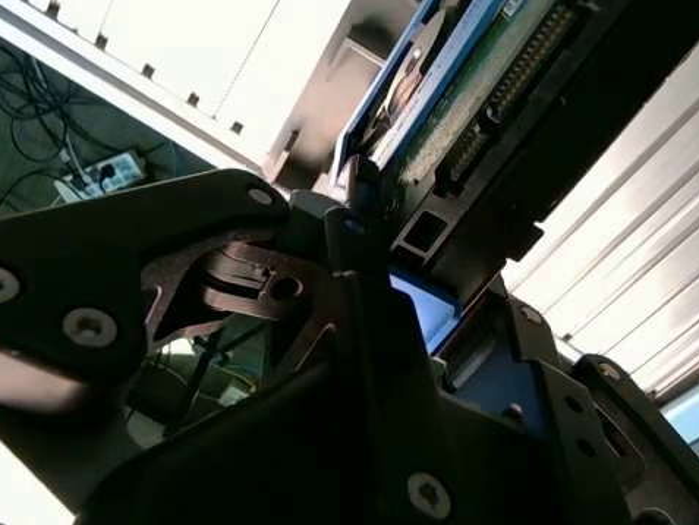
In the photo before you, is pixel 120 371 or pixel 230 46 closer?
pixel 120 371

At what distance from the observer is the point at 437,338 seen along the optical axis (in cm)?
13.1

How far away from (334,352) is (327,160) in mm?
385

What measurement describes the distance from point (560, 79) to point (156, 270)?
0.080 m

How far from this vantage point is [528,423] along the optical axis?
9.7 cm

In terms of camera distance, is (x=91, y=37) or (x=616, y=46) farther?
(x=91, y=37)

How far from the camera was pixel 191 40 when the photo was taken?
43.7 cm

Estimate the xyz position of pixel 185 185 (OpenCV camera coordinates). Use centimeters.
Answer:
(-2.9, -1.4, 10.3)

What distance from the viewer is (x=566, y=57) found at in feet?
0.346

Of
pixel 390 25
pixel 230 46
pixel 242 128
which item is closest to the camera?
pixel 390 25

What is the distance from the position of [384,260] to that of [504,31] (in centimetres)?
5.7

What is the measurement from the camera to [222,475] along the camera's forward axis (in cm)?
6.6

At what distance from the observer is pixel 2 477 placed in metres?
0.067

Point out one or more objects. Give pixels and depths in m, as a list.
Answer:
- disk (523,47): 0.109 m

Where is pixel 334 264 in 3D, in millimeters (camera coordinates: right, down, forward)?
(-3, 0, 105)

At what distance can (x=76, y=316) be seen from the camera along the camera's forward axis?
0.235 feet

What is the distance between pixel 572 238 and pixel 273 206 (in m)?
0.438

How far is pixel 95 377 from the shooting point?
66 millimetres
